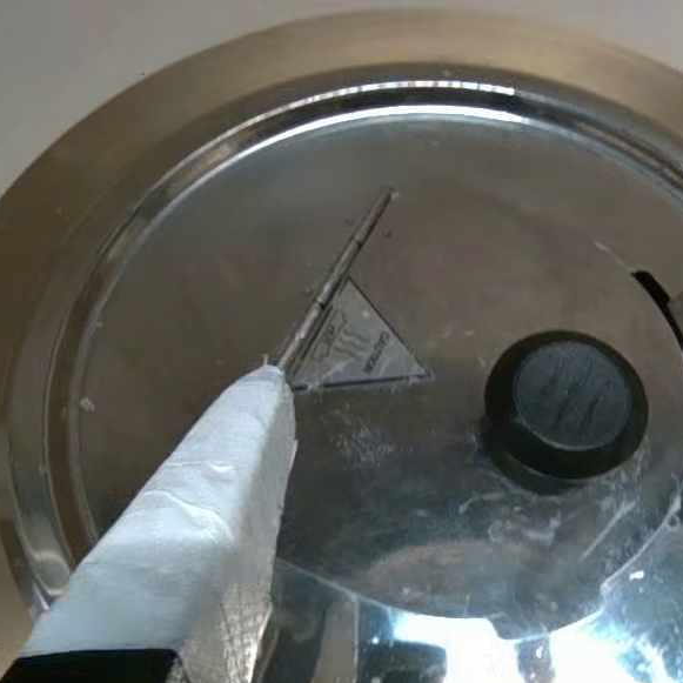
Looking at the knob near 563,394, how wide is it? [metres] 0.043 metres
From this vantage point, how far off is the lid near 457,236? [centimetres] 24.1 centimetres
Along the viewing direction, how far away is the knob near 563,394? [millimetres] 197 millimetres
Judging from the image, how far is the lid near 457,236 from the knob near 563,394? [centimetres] 7.3 centimetres
